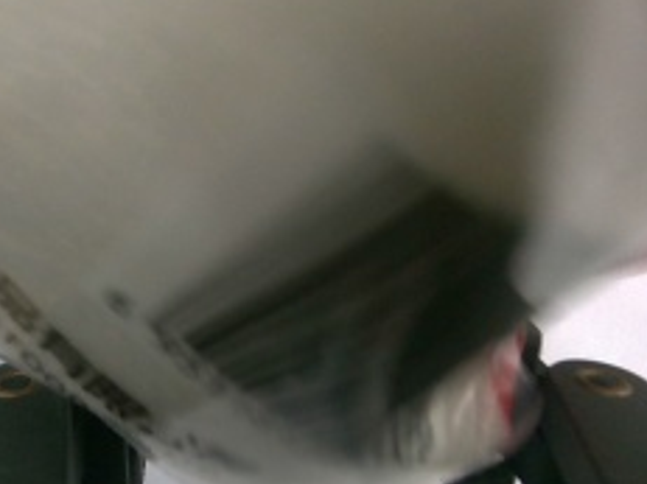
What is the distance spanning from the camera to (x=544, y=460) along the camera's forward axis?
75 mm

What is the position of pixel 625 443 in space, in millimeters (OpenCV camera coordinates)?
(30, 21, 67)

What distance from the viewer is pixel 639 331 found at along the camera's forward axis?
17.3 cm

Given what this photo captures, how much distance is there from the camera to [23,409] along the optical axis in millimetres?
65

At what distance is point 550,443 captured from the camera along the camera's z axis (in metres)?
0.07

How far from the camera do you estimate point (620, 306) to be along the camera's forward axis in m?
0.18

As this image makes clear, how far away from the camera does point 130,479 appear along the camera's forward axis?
7.5 centimetres

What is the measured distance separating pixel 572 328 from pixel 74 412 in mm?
138

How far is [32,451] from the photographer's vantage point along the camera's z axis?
2.30 inches

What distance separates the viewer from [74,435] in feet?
0.21

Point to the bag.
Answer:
[219, 197]

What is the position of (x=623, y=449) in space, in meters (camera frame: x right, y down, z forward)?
(0.030, 0.021, 0.066)
